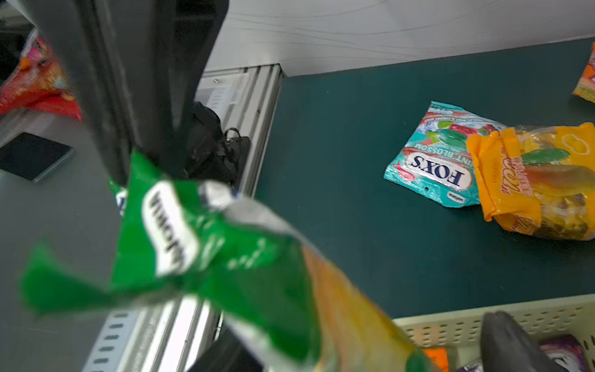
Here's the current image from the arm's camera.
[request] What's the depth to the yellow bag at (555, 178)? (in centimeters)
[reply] Approx. 32.5cm
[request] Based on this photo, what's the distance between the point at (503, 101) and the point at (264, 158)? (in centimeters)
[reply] Approx. 44.0cm
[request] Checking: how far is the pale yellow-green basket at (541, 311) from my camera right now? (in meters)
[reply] Approx. 0.247m
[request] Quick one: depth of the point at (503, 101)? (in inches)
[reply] Approx. 19.6in
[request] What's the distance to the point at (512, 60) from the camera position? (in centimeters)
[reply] Approx. 55.4cm
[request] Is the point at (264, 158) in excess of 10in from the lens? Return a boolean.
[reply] True
